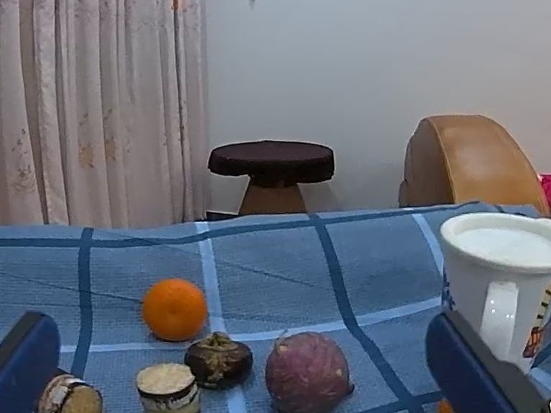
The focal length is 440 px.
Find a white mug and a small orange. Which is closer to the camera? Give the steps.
White mug: pixel (504, 264), depth ≈ 21.6 cm
Small orange: pixel (175, 310), depth ≈ 31.1 cm
Depths: 21.6 < 31.1
Closer to the camera: white mug
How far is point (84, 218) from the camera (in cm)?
171.0
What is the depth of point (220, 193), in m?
2.735
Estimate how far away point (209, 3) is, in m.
2.527
